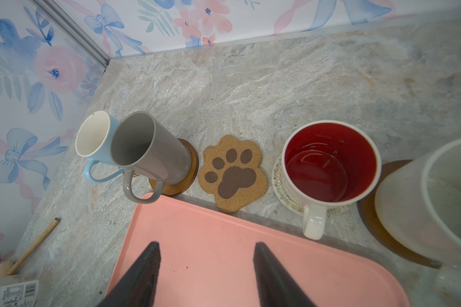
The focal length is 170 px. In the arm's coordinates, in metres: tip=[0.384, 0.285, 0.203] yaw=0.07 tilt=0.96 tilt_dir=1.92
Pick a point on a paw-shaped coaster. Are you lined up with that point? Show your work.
Paw-shaped coaster: at (232, 177)
Where the gripper would land if it went straight down: (251, 243)
Gap right in the picture ≈ -0.020 m
Gap up in the picture ≈ 0.095 m
Picture right, in the arm's axes = (cos(yaw), sin(yaw)) = (cos(0.07), sin(0.07)) = (0.998, 0.070)
Picture up, in the arm's axes = (-sin(yaw), cos(yaw)) = (-0.070, 0.998)
Move = gap right × picture right + gap up × picture up = -0.020 × (0.998, 0.070) + 0.095 × (-0.070, 0.998) = (-0.027, 0.093) m
New position = tip + move = (0.384, 0.285) + (-0.027, 0.093) = (0.357, 0.378) m
Distance to move = √((-0.027)² + 0.093²) = 0.097 m
Lined up (within 0.02 m)? 0.097 ≥ 0.02, so no
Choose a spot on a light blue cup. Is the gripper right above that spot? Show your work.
Light blue cup: at (95, 133)
Where the gripper would land if it went straight down: (251, 243)
Gap right in the picture ≈ -0.269 m
Gap up in the picture ≈ 0.187 m
Picture right, in the arm's axes = (cos(yaw), sin(yaw)) = (cos(0.07), sin(0.07)) = (0.998, 0.070)
Picture up, in the arm's axes = (-sin(yaw), cos(yaw)) = (-0.070, 0.998)
Move = gap right × picture right + gap up × picture up = -0.269 × (0.998, 0.070) + 0.187 × (-0.070, 0.998) = (-0.282, 0.168) m
New position = tip + move = (0.384, 0.285) + (-0.282, 0.168) = (0.102, 0.453) m
Distance to move = √((-0.282)² + 0.168²) = 0.328 m
Lined up (within 0.02 m)? 0.328 ≥ 0.02, so no
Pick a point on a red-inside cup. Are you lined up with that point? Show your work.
Red-inside cup: at (333, 163)
Where the gripper would land if it went straight down: (251, 243)
Gap right in the picture ≈ 0.123 m
Gap up in the picture ≈ 0.093 m
Picture right, in the arm's axes = (cos(yaw), sin(yaw)) = (cos(0.07), sin(0.07)) = (0.998, 0.070)
Picture up, in the arm's axes = (-sin(yaw), cos(yaw)) = (-0.070, 0.998)
Move = gap right × picture right + gap up × picture up = 0.123 × (0.998, 0.070) + 0.093 × (-0.070, 0.998) = (0.116, 0.101) m
New position = tip + move = (0.384, 0.285) + (0.116, 0.101) = (0.500, 0.386) m
Distance to move = √(0.116² + 0.101²) = 0.154 m
Lined up (within 0.02 m)? 0.154 ≥ 0.02, so no
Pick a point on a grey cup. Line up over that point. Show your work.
Grey cup: at (135, 144)
Where the gripper would land if it went straight down: (251, 243)
Gap right in the picture ≈ -0.162 m
Gap up in the picture ≈ 0.143 m
Picture right, in the arm's axes = (cos(yaw), sin(yaw)) = (cos(0.07), sin(0.07)) = (0.998, 0.070)
Picture up, in the arm's axes = (-sin(yaw), cos(yaw)) = (-0.070, 0.998)
Move = gap right × picture right + gap up × picture up = -0.162 × (0.998, 0.070) + 0.143 × (-0.070, 0.998) = (-0.172, 0.131) m
New position = tip + move = (0.384, 0.285) + (-0.172, 0.131) = (0.212, 0.416) m
Distance to move = √((-0.172)² + 0.131²) = 0.216 m
Lined up to begin with (within 0.02 m)? 0.216 ≥ 0.02, so no
